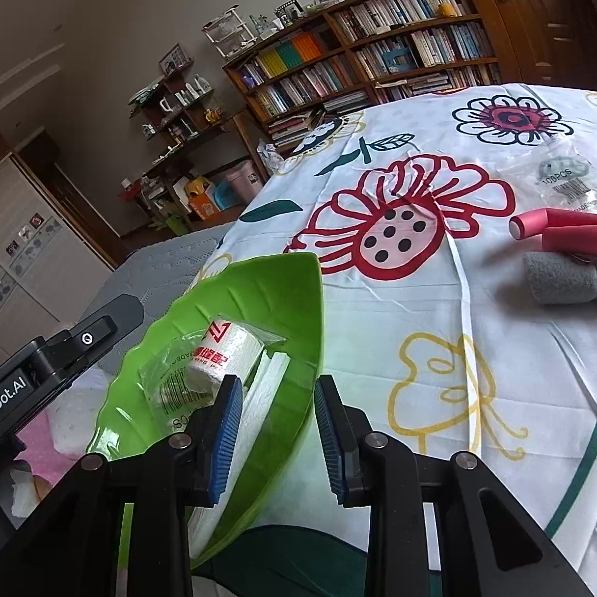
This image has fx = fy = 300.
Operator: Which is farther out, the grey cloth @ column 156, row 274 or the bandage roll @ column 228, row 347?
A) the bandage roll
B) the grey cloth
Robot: B
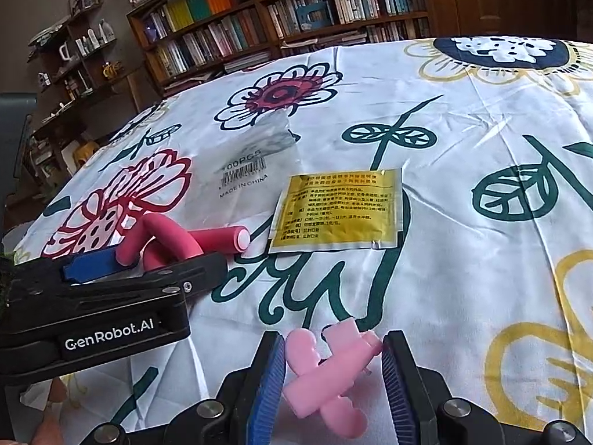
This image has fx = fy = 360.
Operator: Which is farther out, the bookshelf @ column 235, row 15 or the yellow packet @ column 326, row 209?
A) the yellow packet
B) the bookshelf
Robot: B
